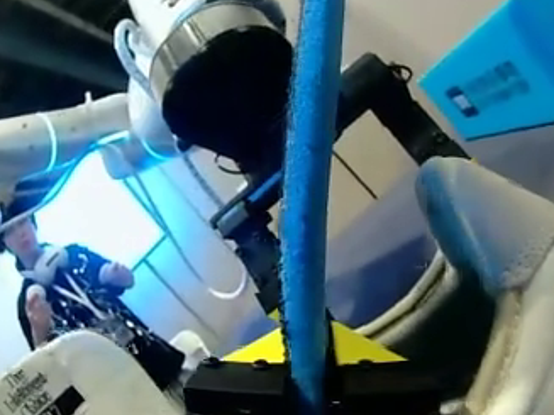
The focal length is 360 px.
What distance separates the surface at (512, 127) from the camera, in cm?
39.8 centimeters from the camera.

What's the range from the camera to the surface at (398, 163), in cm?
That's 174.8 centimeters.

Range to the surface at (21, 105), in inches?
Approximately 160.9 inches.

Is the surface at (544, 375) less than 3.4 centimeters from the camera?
No.

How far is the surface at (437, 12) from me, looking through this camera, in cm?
Maybe 156.6 centimeters.

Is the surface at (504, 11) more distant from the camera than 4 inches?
Yes.

